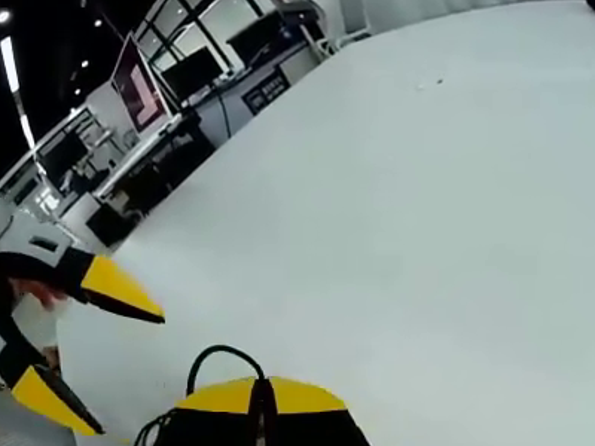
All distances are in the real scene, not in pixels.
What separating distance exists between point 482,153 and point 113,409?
38.4 cm

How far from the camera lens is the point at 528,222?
0.162 metres

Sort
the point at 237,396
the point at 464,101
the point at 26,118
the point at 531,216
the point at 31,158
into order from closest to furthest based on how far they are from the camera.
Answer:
the point at 237,396 → the point at 531,216 → the point at 464,101 → the point at 26,118 → the point at 31,158

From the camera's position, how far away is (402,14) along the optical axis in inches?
56.96

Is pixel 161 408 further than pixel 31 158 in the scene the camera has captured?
No

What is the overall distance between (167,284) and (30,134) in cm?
468.5

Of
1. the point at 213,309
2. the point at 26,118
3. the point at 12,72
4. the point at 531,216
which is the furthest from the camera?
the point at 26,118

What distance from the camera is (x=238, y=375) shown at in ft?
0.613

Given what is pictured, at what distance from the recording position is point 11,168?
10.349ft

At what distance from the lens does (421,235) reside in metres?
0.205

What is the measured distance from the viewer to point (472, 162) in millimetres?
230

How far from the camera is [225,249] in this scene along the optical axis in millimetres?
318

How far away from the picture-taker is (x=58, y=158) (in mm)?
2474

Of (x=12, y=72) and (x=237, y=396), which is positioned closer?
(x=237, y=396)

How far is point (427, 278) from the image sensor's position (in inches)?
6.99

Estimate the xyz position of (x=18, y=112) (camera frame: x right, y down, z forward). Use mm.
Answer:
(-3413, -1397, 2571)

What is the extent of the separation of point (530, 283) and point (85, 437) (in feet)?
1.165

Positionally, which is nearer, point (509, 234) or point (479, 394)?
point (479, 394)

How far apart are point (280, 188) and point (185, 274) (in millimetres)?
145

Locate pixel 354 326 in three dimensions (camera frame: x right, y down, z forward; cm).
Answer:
(3.5, 6.1, 17.8)

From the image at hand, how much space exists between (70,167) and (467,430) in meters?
3.488

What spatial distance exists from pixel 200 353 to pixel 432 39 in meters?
0.712

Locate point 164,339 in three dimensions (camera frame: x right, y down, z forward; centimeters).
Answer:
(-11.6, 10.5, 24.9)
